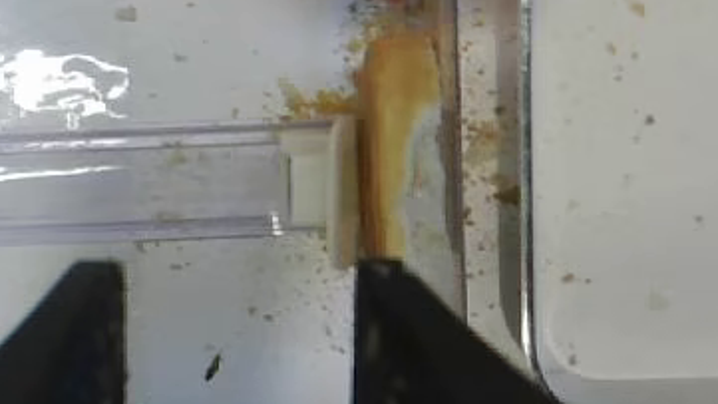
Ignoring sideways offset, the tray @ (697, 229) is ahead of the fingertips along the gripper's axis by 15.8 cm.
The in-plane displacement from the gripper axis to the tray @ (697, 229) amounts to 14.1 cm right and 7.3 cm down.
